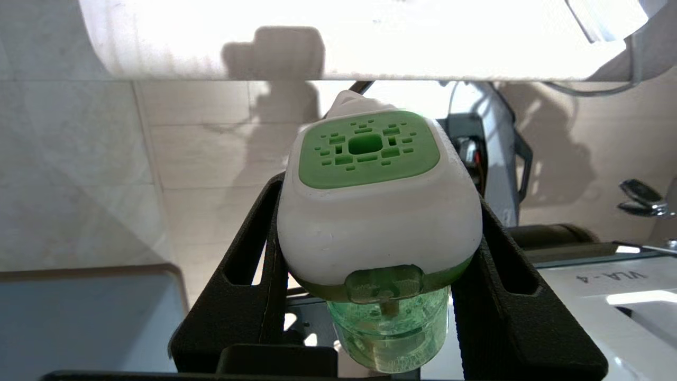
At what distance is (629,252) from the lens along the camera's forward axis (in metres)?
0.35

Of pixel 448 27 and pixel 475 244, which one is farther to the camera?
pixel 448 27

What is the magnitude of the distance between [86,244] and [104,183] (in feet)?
0.78

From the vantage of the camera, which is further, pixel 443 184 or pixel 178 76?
pixel 178 76

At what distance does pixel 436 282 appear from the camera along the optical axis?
86mm

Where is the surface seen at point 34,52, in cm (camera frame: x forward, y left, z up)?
(88.6, 79.5, 37.4)

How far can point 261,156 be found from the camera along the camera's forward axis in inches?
40.91

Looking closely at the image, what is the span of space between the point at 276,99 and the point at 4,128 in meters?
0.76

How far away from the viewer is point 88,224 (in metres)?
1.08

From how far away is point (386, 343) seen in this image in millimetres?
114

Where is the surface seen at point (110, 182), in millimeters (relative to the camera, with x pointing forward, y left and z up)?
(1031, 696, 41)

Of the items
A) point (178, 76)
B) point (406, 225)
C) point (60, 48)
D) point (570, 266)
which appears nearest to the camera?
point (406, 225)

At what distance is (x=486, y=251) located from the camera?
0.09 metres

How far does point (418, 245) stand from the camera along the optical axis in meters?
0.08

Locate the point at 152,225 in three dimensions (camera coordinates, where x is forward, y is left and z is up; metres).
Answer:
(1.098, 0.604, -0.094)

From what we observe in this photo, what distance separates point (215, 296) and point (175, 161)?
1056mm

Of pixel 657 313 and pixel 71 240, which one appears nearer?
pixel 657 313

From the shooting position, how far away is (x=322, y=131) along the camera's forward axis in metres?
0.10

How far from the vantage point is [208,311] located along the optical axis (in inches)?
3.12

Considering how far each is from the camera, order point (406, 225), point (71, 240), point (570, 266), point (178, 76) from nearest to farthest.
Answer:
1. point (406, 225)
2. point (178, 76)
3. point (570, 266)
4. point (71, 240)

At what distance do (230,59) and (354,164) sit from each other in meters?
0.21

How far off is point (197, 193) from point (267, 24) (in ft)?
3.01

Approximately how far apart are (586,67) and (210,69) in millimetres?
309
